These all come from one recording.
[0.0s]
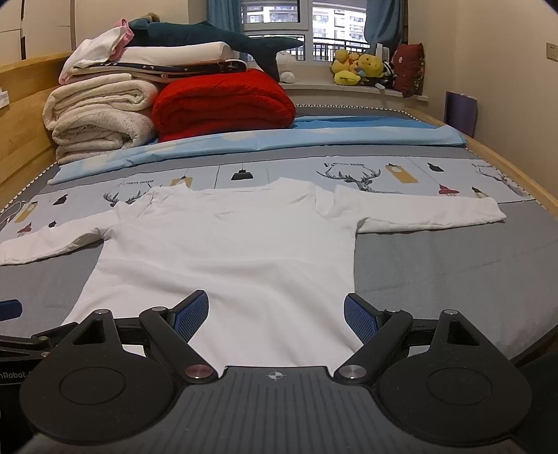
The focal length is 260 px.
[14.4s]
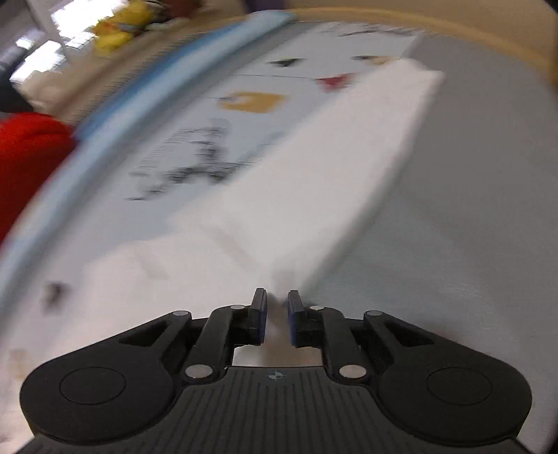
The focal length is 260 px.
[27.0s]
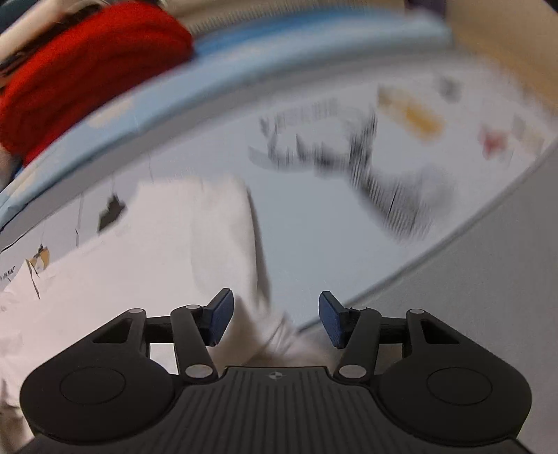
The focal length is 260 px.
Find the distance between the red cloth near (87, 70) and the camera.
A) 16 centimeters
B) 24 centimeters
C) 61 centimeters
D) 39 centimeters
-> D
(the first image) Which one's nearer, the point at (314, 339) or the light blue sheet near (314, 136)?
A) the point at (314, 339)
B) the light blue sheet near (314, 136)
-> A
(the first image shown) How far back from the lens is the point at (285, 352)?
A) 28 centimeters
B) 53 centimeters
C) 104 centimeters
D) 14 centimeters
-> A
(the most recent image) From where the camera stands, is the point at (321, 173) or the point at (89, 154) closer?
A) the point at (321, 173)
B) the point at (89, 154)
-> A
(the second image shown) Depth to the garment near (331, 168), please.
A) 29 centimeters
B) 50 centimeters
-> A
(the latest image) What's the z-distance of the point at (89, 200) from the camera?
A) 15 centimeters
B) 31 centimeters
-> B
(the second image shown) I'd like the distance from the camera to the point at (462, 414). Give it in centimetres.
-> 3 centimeters
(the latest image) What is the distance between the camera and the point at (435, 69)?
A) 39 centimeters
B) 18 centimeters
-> A
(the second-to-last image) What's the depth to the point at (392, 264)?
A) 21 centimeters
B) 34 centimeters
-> A
